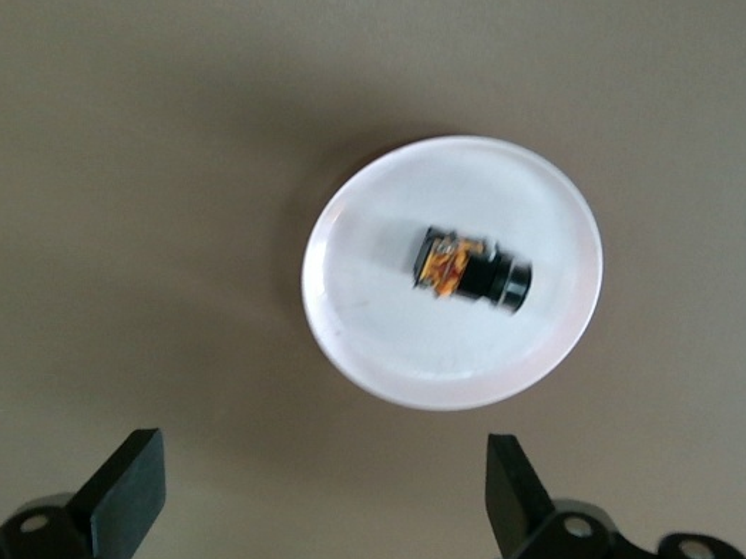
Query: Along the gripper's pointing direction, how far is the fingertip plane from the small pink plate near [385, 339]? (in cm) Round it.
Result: ~21 centimeters
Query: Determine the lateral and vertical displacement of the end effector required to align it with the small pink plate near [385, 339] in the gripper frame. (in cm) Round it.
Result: 3 centimeters to the right, 3 centimeters down
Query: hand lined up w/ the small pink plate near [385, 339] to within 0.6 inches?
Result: no
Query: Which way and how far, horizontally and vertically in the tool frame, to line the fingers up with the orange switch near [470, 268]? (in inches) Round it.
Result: 3 inches to the right, 1 inch up
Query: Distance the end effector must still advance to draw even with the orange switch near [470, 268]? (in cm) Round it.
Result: ~17 centimeters
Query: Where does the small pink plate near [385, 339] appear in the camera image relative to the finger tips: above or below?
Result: above
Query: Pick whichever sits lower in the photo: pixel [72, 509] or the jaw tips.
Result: pixel [72, 509]
